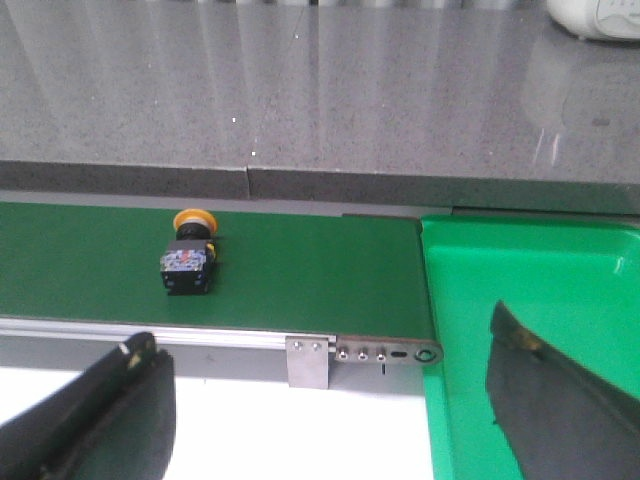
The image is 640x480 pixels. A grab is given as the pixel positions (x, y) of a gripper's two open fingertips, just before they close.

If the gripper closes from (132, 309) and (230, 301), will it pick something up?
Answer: No

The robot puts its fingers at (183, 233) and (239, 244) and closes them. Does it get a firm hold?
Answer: No

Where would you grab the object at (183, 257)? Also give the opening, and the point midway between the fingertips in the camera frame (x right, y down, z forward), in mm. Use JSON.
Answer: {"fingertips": [[155, 271], [224, 272]], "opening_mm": 58, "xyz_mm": [-108, 37, 420]}

